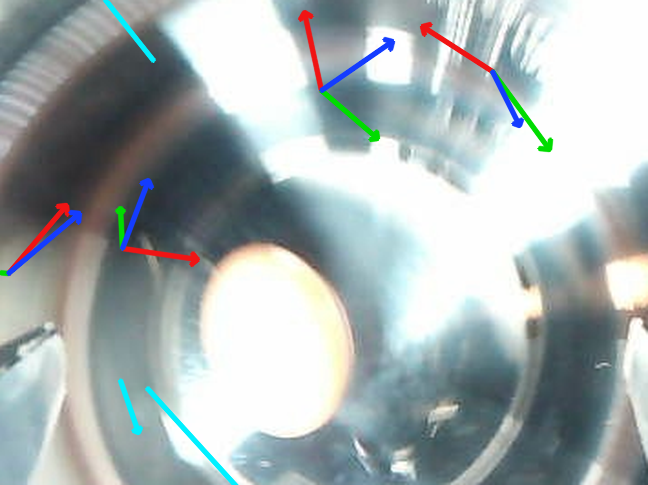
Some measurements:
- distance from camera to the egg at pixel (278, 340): 300 millimetres
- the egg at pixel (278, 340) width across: 55 millimetres
